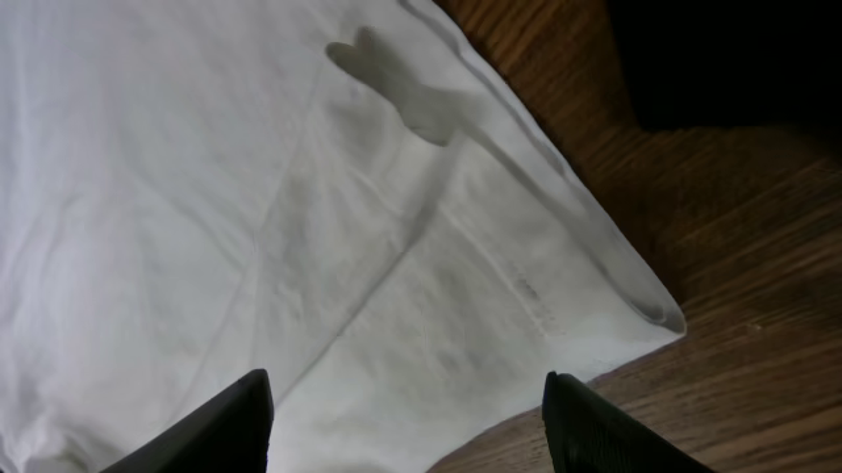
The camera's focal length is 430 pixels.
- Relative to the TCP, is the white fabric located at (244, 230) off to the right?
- no
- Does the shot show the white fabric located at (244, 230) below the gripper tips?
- No.
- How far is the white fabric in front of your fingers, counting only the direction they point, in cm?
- 10.1cm along the approach axis.
